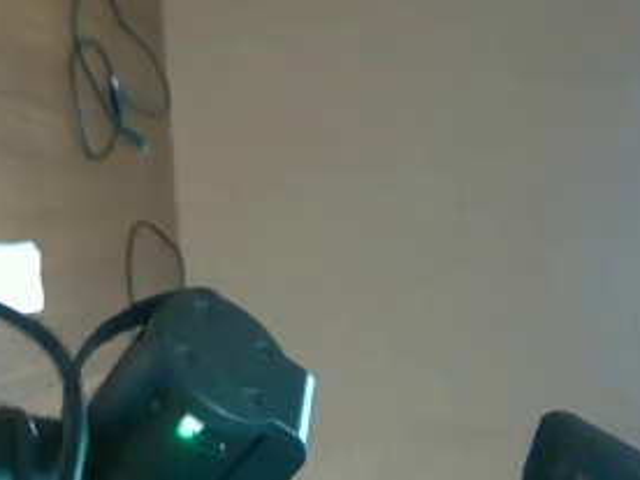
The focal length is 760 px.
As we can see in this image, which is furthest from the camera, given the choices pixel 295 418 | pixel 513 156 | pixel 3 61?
pixel 513 156

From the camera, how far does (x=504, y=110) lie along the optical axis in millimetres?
933

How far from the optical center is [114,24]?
2.615 feet

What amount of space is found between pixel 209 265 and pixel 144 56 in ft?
0.95

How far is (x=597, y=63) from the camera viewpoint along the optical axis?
2.999ft

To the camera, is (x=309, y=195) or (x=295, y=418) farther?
(x=309, y=195)

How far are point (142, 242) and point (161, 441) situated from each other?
0.62m

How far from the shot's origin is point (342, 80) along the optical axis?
3.123 ft

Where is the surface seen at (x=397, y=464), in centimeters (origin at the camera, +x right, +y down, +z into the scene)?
(9.0, 27.7, 99.4)

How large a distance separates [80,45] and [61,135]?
0.354 feet

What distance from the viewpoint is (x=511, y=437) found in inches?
38.32

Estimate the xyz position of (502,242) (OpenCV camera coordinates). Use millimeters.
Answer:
(209, 0, 950)

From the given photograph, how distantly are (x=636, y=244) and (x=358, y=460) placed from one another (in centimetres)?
41.7

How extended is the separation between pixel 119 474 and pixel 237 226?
734mm

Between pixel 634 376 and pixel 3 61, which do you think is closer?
pixel 3 61

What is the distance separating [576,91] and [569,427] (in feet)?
2.90

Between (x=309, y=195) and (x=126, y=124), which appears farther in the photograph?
(x=309, y=195)

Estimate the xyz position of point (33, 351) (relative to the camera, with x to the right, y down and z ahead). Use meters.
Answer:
(-0.235, 0.093, 0.596)

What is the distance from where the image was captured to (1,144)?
1.831 ft

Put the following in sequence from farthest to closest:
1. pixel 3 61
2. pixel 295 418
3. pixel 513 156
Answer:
1. pixel 513 156
2. pixel 3 61
3. pixel 295 418

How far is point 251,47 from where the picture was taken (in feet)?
3.15

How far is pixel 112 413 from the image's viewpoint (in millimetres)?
260

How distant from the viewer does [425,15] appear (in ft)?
3.05
